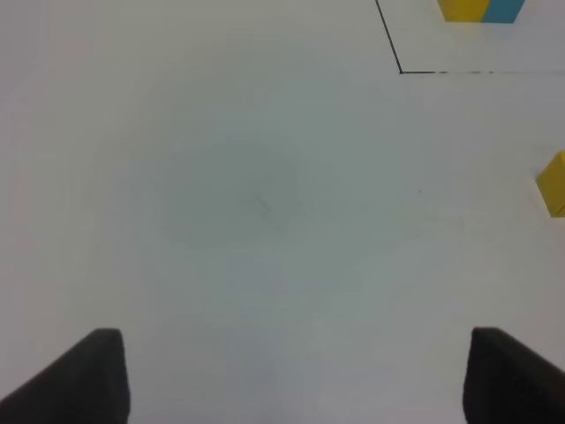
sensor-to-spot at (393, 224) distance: 0.42 metres
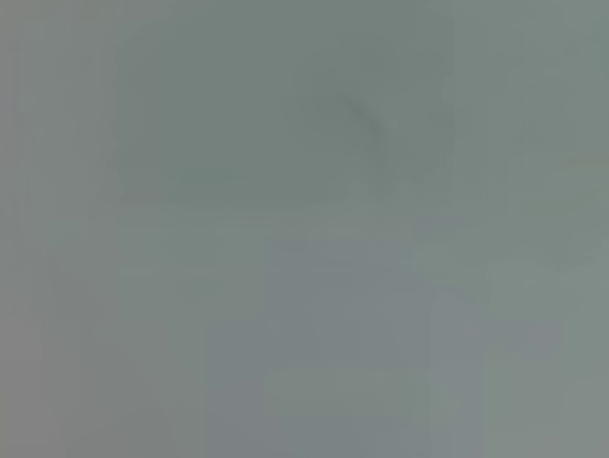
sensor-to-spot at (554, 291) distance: 0.39 metres
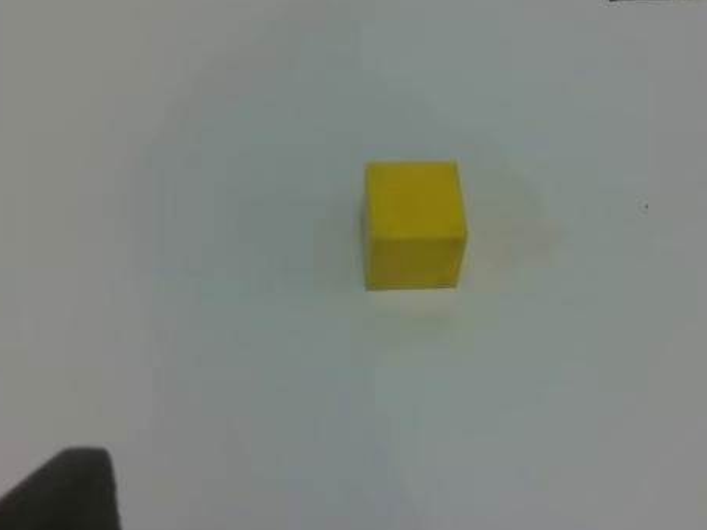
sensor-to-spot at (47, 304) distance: 0.40 metres
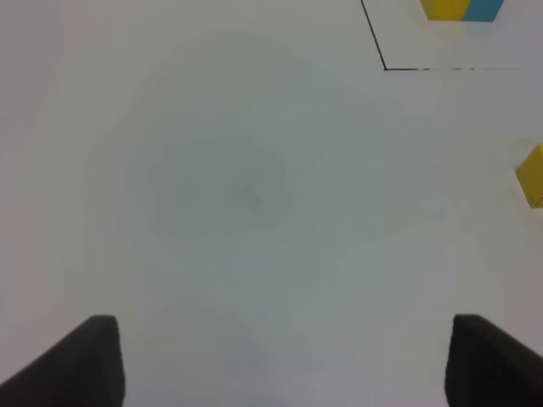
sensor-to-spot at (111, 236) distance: 0.39 metres
